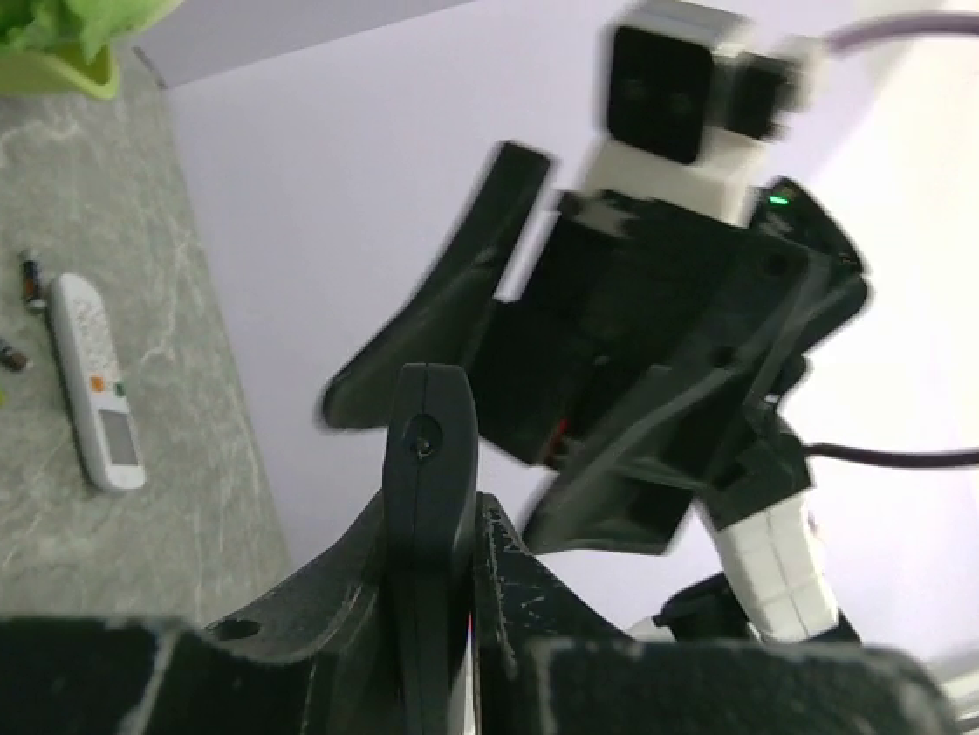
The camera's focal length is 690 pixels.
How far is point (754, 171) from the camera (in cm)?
22.6
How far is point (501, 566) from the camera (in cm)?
10.0
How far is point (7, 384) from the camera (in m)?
0.375
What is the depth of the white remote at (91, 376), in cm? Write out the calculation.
True size ≈ 14.3 cm
Endpoints: (66, 275), (121, 492)
Size in the image = √((121 - 66)² + (492 - 275)²) = 224 px
Depth = focal length · true size / size in the image = 690 · 14.3 / 224 = 44.0 cm
